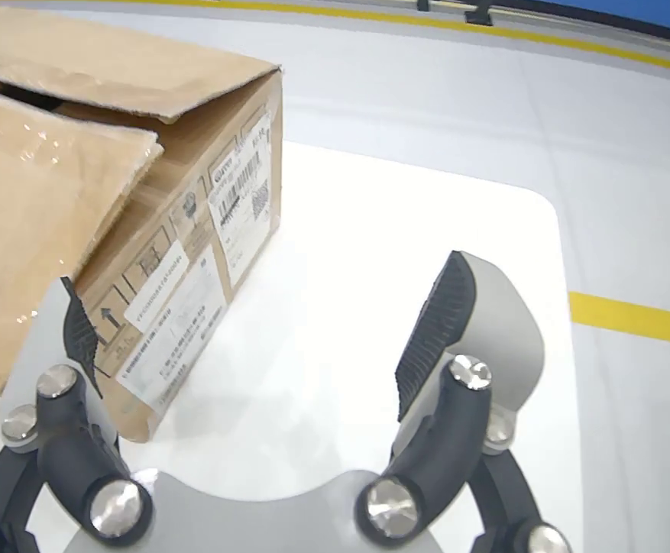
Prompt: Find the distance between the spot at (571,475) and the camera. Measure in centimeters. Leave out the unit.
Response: 28.6

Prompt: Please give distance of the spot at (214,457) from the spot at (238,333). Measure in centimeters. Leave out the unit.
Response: 9.1

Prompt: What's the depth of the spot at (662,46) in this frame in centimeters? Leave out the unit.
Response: 200.6

